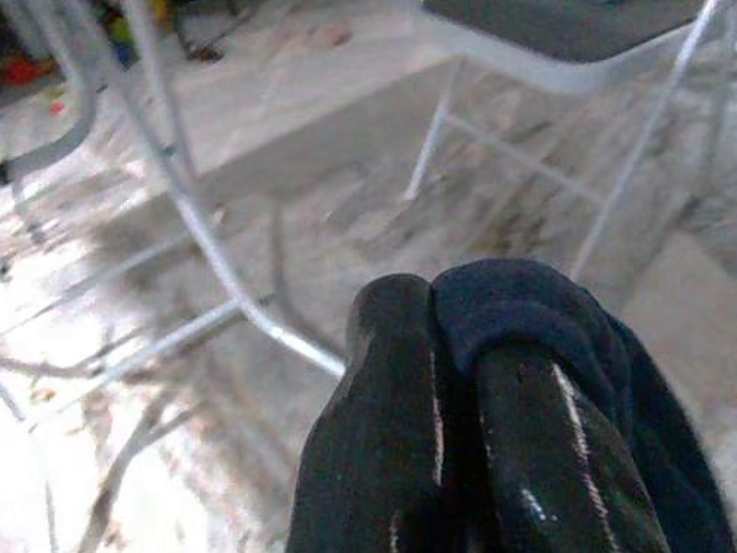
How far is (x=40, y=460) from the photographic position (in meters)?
0.81

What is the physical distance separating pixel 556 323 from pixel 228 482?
2.825 feet

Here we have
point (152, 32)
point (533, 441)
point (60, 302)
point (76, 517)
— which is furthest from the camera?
point (60, 302)

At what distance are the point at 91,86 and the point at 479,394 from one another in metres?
0.83

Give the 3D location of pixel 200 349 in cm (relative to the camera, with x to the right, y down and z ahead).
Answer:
(-28.2, 12.3, 102.8)

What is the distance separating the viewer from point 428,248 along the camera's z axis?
3.613ft

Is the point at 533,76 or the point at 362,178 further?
the point at 362,178

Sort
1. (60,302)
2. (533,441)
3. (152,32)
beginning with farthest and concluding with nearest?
(60,302)
(152,32)
(533,441)

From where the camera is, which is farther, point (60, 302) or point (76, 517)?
point (60, 302)

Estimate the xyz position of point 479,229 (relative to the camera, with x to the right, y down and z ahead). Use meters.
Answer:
(0.210, -0.088, 1.118)

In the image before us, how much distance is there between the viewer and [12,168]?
2.480ft

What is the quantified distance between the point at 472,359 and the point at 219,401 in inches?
36.56

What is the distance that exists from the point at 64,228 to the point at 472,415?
56.61 inches

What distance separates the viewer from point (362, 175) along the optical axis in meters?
1.30

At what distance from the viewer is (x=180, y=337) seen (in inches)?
33.92

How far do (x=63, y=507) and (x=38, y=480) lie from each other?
94 mm

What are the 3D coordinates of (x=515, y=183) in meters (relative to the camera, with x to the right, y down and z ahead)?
(0.302, -0.191, 1.205)

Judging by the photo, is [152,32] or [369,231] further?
[369,231]

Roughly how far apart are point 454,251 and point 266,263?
355 millimetres

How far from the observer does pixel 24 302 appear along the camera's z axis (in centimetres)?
118.9

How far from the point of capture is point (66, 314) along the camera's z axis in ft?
3.73

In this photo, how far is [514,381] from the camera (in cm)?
6.6

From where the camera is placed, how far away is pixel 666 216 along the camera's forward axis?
107.0 centimetres
